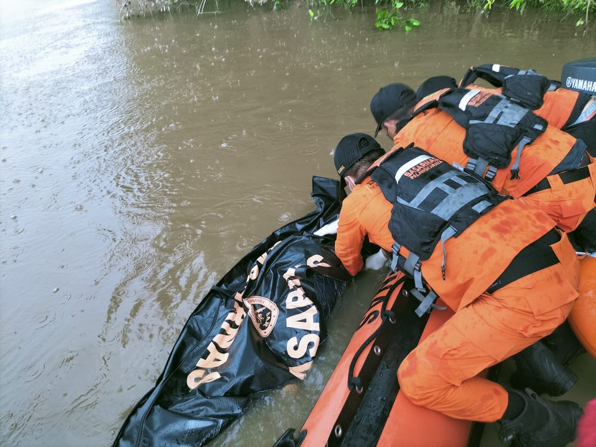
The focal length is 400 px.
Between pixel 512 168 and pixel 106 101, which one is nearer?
pixel 512 168

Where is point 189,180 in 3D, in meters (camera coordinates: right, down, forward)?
(-1.17, -0.47, 4.30)

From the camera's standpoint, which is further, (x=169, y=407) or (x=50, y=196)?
(x=50, y=196)

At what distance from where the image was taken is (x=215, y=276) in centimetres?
319

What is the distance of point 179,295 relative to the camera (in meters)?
3.08

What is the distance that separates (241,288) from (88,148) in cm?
360

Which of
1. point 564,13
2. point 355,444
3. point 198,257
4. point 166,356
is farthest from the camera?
point 564,13

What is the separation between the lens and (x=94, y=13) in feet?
39.3

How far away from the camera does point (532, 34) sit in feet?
19.8

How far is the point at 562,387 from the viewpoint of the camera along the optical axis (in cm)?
191

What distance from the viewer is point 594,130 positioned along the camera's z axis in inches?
96.3

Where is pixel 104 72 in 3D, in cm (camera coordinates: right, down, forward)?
(-354, -276, 729)

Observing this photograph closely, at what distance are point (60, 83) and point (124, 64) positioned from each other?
47.3 inches

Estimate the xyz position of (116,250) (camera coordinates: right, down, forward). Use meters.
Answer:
(-1.63, 0.24, 3.58)

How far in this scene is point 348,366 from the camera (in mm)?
1999

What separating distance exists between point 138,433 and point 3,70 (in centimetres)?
891

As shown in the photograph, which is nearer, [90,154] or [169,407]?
[169,407]

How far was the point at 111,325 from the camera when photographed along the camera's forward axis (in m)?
2.95

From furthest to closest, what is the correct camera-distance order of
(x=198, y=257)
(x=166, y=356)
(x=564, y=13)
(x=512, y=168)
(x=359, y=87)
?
(x=564, y=13)
(x=359, y=87)
(x=198, y=257)
(x=166, y=356)
(x=512, y=168)

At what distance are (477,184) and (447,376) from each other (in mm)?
853

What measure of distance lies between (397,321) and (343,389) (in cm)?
47

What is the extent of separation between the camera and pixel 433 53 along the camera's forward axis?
5898 mm

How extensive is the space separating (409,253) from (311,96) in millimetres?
3970
